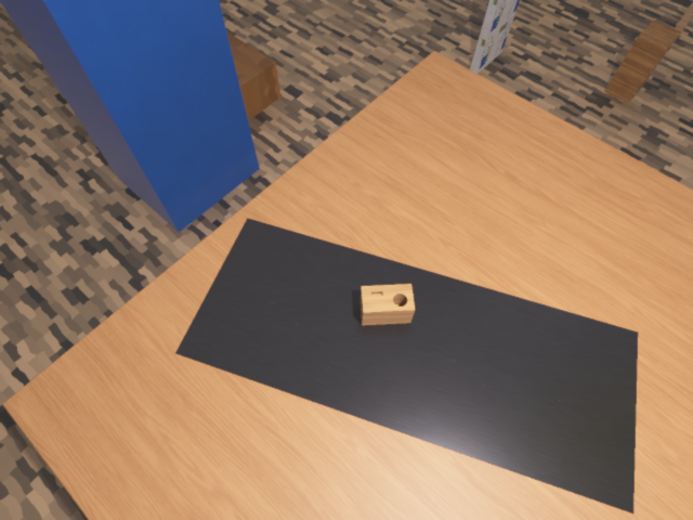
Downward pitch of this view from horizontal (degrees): 61
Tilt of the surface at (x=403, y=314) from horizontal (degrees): 88
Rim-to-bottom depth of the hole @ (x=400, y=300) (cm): 4
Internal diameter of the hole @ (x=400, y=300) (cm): 2
